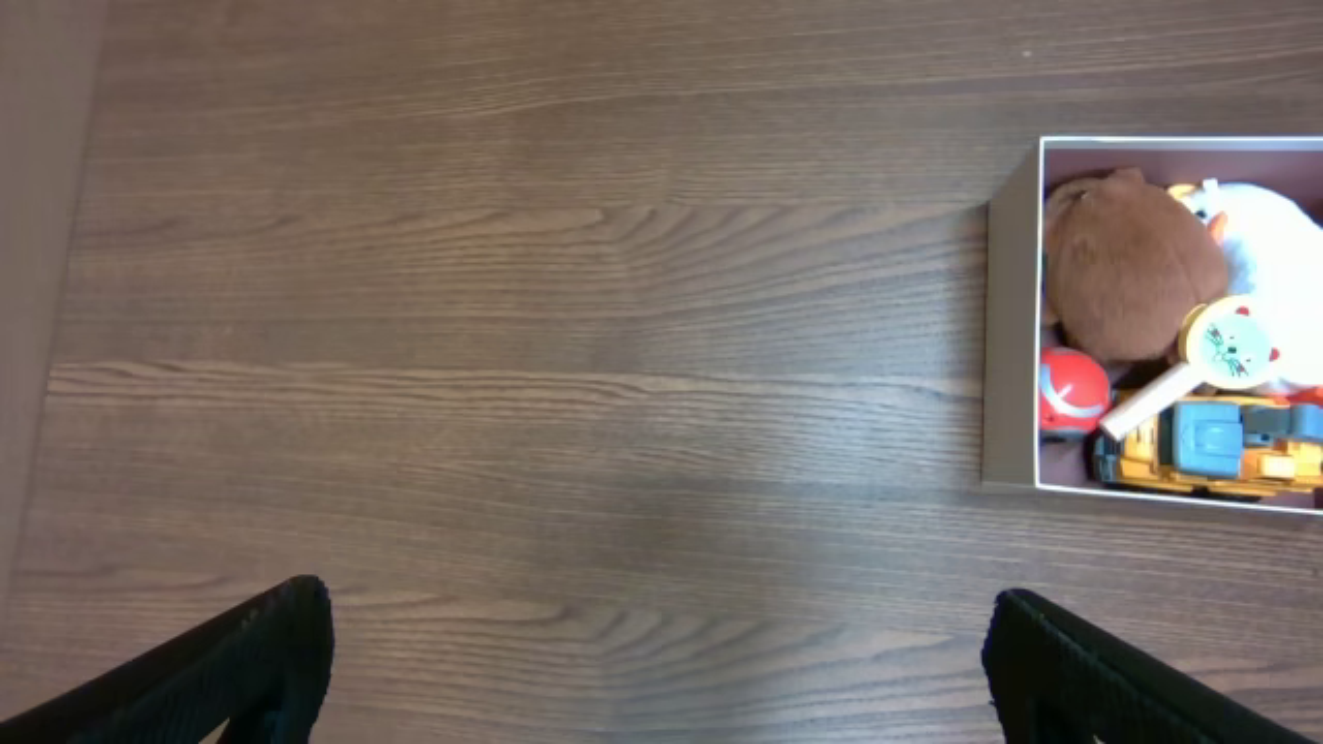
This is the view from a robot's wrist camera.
1. If the brown plush seen at (1137, 265) were pushed directly away from the centre of the photo, which way would it move in the image, right or left?
a) left
b) right
b)
2. Is the right half of the image free of the brown plush seen at (1137, 265)?
a) yes
b) no
b)
